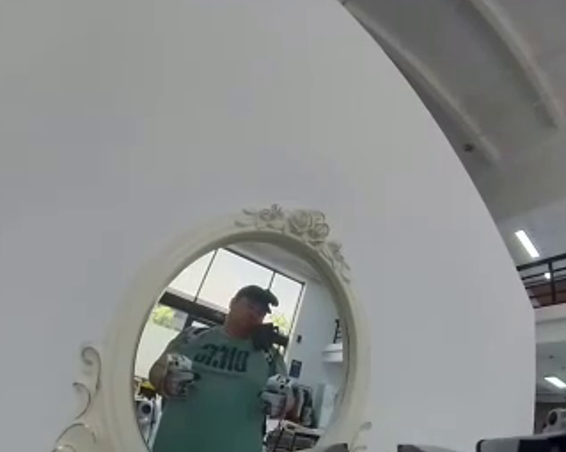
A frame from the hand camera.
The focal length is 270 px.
**Tell me the distance from the viewpoint to the surface at 520,126. (in centimetres)**
384cm

**What's the depth of the surface at 510,82 in this frame, in centimetres?**
358cm

**Depth-wise, the surface at 371,155 or the surface at 490,130: which comes first?**
the surface at 371,155

**Estimate the depth separation of the surface at 534,176 relative to the surface at 391,256. (in centimetres)**
299cm

**Distance of the surface at 227,295 from the lens, in centimetres?**
59cm

